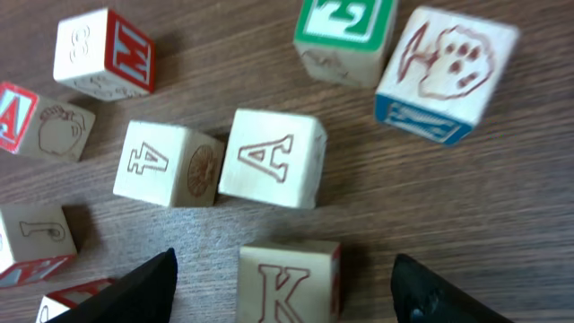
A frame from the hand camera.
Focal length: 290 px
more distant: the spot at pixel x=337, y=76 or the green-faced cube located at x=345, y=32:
The spot at pixel x=337, y=76.
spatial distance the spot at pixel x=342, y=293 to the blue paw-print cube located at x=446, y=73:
0.086 meters.
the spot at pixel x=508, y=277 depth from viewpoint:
0.098 meters.
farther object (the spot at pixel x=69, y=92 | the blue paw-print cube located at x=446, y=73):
The spot at pixel x=69, y=92.
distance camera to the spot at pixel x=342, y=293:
0.112 meters.
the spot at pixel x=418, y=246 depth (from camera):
0.107 meters.
